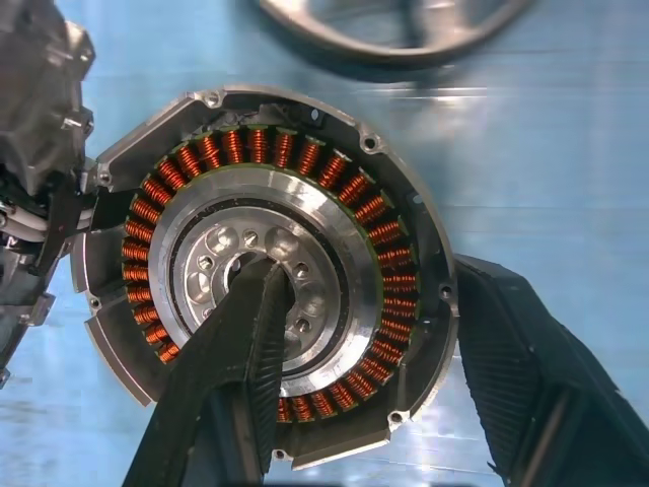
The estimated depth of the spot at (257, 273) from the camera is 0.089 m.
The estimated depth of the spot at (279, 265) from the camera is 0.096 m.
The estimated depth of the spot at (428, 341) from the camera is 0.097 m.
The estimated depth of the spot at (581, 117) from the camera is 0.103 m.
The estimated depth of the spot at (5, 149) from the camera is 0.065 m.
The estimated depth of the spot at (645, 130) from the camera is 0.101 m.
